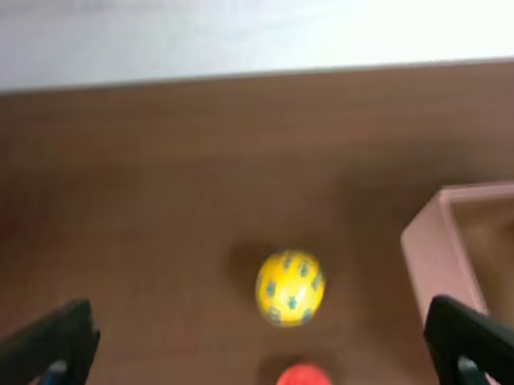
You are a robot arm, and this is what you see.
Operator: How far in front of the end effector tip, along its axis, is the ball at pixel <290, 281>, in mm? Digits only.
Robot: 179
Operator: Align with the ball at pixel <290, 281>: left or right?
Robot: right
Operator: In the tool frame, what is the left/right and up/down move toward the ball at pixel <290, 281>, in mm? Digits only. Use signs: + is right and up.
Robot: [23, -140]
